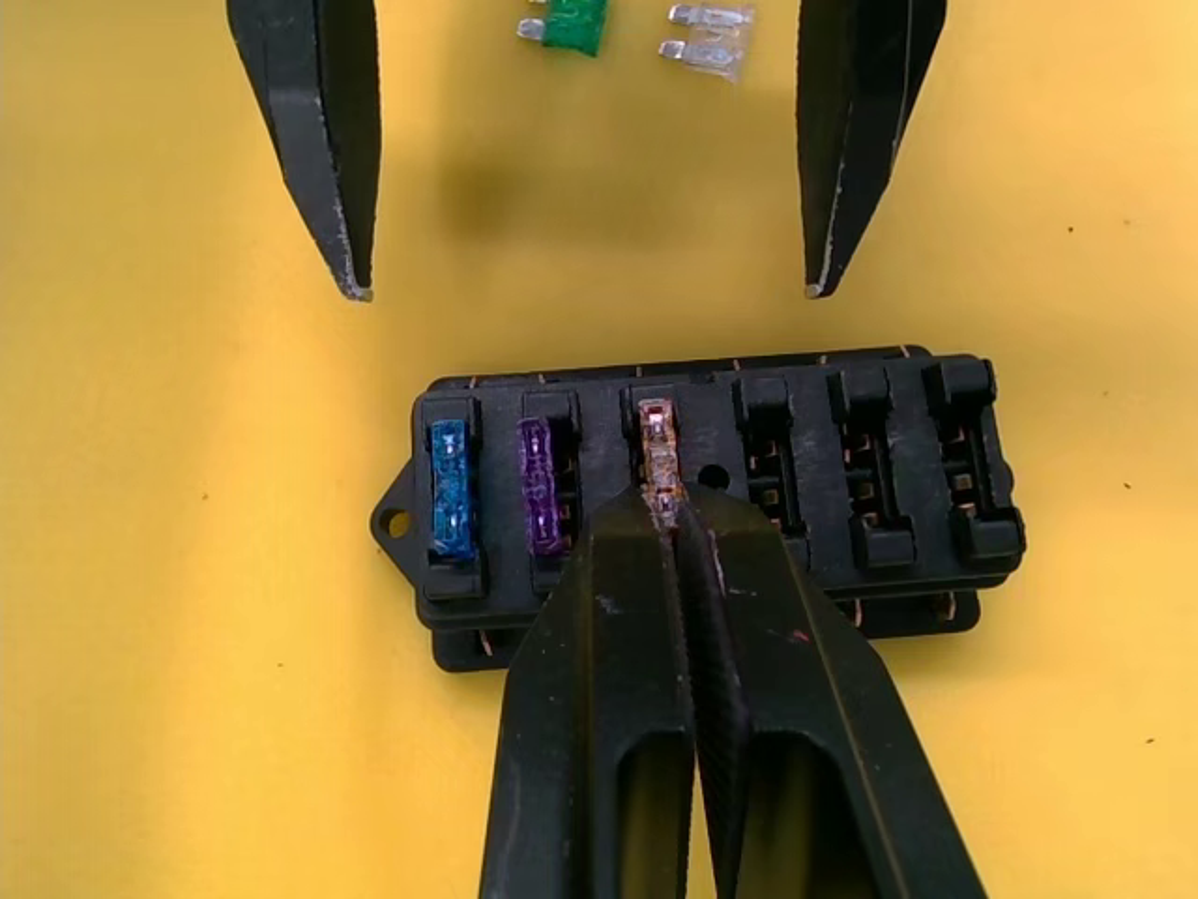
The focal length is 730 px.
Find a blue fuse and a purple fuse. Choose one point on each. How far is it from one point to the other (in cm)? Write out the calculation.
Blue fuse: pixel (452, 459), depth ≈ 10.3 cm
Purple fuse: pixel (543, 519), depth ≈ 10.1 cm
Gap in the image plane ≈ 1.5 cm
Depth gap = 10.3 − 10.1 = 0.2 cm
Total distance = √(gap in the image plane² + depth gap²) = √(1.5² + 0.2²) = 1.5 cm
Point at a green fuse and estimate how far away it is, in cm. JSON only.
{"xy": [571, 27], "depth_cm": 15.3}
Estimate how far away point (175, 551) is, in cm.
12.6
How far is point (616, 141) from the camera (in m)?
0.15
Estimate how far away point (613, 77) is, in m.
0.15
